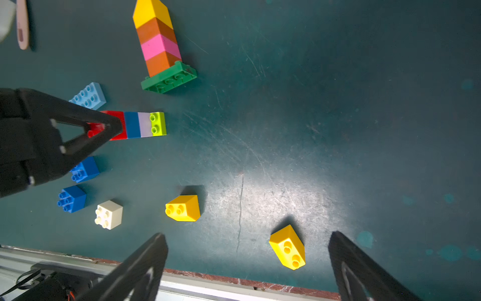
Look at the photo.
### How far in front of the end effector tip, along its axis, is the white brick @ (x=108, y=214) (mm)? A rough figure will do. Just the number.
139

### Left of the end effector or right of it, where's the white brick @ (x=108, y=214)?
left

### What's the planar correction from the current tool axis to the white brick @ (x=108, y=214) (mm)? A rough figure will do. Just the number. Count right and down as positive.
-226, 128

